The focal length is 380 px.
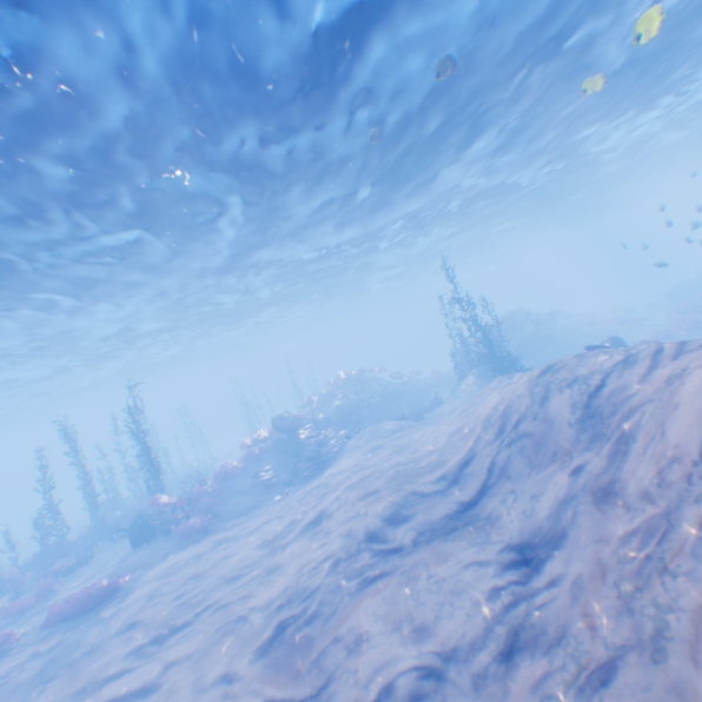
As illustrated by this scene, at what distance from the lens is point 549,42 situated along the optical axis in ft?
40.8

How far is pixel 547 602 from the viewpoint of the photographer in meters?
5.56

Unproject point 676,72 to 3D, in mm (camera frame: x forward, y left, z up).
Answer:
(17902, -15452, 13235)

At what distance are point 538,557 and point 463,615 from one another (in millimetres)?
1656

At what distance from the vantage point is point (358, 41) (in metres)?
9.67

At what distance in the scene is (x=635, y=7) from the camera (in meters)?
12.2

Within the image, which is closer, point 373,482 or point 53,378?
point 373,482

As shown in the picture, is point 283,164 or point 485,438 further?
point 283,164

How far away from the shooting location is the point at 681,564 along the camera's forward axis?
14.7ft

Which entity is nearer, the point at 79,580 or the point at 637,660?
the point at 637,660

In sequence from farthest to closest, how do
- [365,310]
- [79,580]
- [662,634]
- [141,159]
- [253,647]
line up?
[365,310]
[79,580]
[141,159]
[253,647]
[662,634]

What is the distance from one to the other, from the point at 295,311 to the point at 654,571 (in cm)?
4027

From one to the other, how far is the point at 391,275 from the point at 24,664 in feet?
126

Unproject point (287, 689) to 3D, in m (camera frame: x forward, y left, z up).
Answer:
(6.20, 1.03, -5.53)

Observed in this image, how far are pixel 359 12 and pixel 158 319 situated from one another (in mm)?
23990

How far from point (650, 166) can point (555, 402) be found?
39.5m

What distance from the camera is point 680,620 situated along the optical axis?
406 centimetres

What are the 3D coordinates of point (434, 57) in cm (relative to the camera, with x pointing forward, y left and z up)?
(1118, -247, 876)

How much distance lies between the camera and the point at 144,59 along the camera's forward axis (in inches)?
320

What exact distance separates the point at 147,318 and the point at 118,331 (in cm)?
259

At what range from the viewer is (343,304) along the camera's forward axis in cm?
5020

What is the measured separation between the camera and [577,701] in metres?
4.13

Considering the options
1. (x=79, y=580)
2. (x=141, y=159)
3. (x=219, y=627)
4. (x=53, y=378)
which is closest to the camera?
(x=219, y=627)
